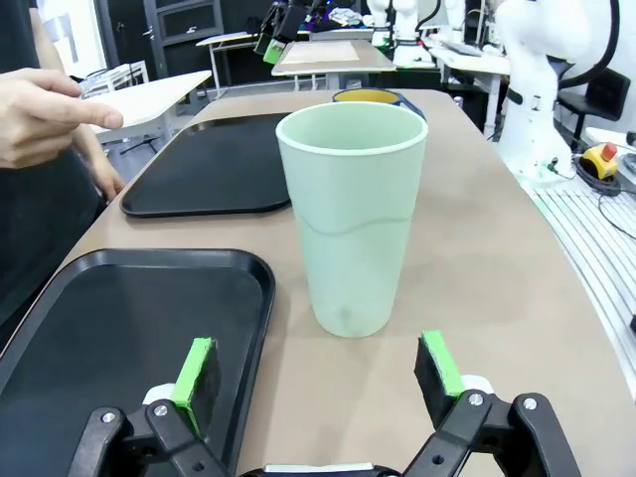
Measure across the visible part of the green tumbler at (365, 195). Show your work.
True size ≈ 15.9 cm
Edge pixels: (346, 102), (390, 314)
Size in pixels = √((390 − 346)² + (314 − 102)²) = 217 px
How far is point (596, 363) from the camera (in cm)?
21.8
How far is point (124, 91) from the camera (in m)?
1.248
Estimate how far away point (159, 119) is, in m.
1.052
